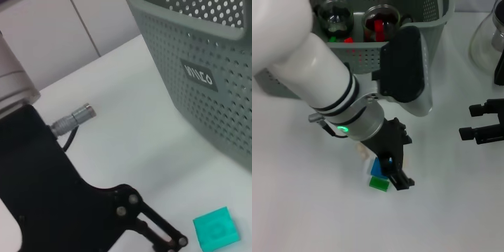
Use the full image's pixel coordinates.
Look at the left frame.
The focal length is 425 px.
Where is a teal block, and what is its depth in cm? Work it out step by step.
Pixel: (217, 229)
Edge pixels: (197, 238), (234, 222)
Span in pixels = √((234 − 197)² + (238 − 222)²) = 40 px
True span ≈ 3.3 cm
Depth = focal length × true span / span in pixels = 425 × 3.3 / 40 = 35.1 cm
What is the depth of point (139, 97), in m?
0.593
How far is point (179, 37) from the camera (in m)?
0.348
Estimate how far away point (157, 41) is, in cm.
41.1
